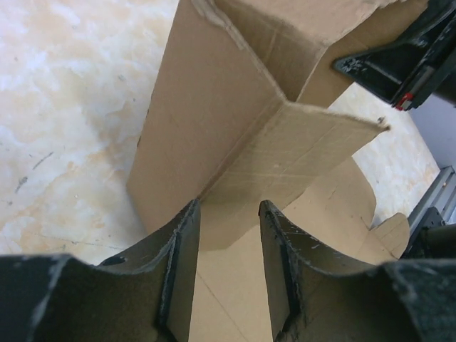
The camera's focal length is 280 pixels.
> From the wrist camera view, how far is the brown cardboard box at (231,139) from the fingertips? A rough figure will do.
45mm
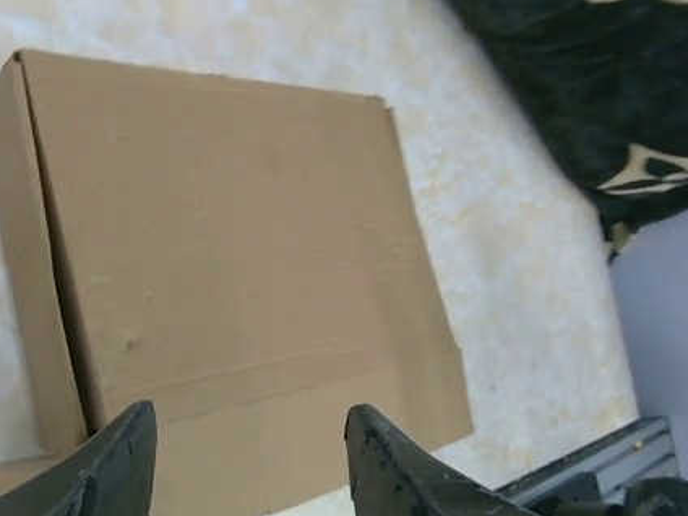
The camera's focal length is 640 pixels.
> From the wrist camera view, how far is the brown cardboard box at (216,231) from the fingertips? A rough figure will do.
199mm
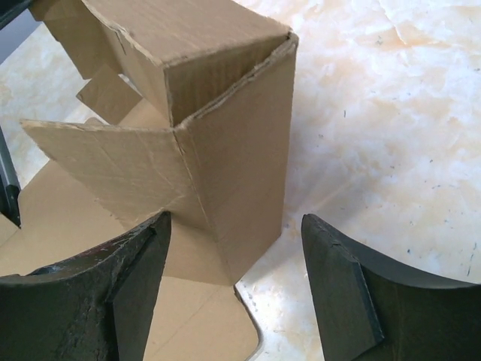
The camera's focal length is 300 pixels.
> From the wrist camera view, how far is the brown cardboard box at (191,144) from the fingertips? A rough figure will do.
59mm
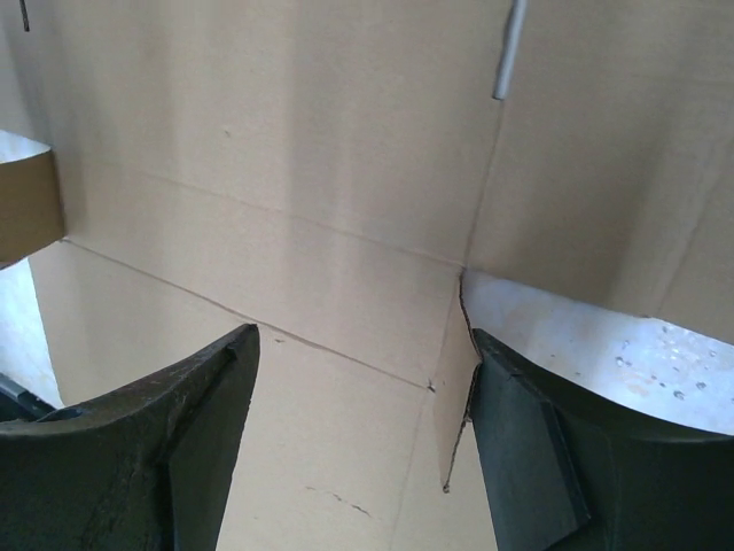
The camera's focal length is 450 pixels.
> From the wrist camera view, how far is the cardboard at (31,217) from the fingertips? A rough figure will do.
232mm
